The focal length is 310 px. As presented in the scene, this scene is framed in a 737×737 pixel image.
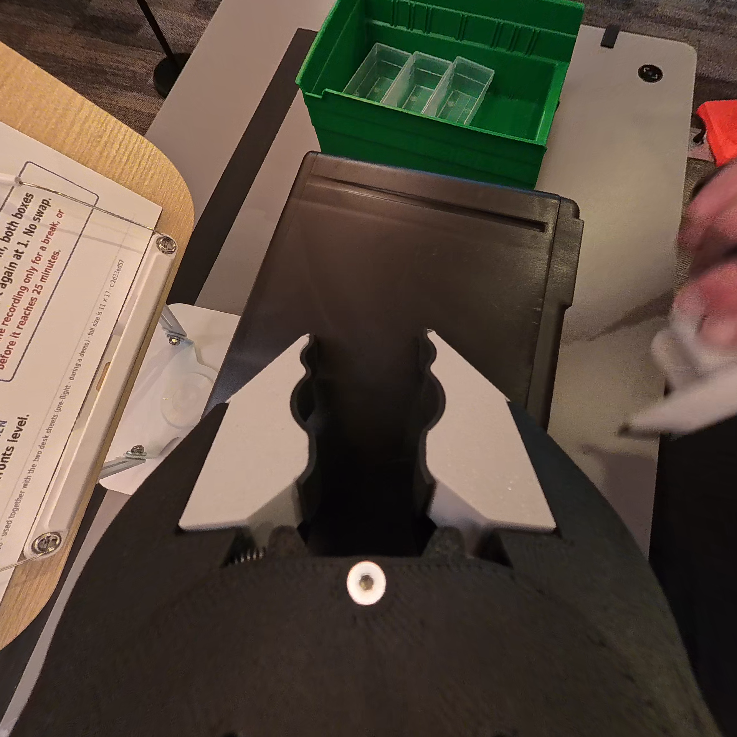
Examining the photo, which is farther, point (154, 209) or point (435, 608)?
point (154, 209)

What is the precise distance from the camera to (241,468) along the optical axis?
0.072 m

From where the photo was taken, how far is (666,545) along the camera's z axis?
0.321 m

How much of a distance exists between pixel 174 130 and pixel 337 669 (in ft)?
2.105

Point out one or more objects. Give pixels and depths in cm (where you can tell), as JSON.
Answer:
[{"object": "grey table", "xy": [622, 139], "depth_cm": 43.6}, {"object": "clear holder", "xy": [60, 318]}, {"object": "black cabinet", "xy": [419, 259], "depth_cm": 16.3}, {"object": "green bin", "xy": [431, 131], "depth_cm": 34.2}]

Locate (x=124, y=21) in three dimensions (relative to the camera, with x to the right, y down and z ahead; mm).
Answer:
(-1171, -1665, 1485)

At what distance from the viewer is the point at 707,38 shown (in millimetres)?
1392

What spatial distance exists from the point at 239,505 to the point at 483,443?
59 millimetres

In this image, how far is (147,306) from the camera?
204 mm

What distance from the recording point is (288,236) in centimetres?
17.1

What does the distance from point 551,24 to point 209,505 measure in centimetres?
60.1

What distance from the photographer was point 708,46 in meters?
1.381

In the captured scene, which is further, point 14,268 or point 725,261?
point 14,268

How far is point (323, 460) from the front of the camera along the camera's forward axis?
14.1 centimetres

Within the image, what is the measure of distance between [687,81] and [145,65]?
2.023m

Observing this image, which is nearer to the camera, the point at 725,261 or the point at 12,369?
the point at 725,261

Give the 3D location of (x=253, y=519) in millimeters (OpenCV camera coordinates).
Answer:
(-23, 30, 62)

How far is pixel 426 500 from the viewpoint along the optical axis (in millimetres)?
73
